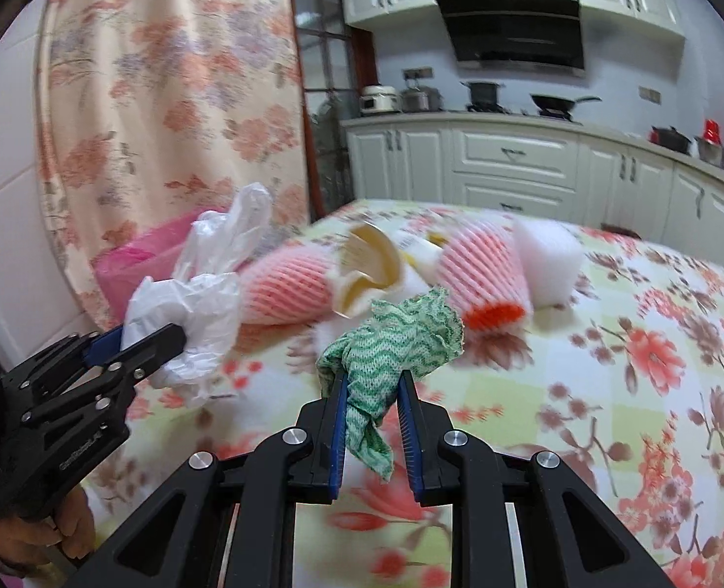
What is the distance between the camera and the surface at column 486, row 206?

About 1639 millimeters.

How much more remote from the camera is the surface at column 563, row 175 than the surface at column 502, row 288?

Roughly 1049 millimeters farther from the camera.

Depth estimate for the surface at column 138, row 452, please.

Depth: 171 millimeters.

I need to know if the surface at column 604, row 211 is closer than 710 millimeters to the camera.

no

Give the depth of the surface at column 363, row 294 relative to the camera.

Maybe 199 millimeters.

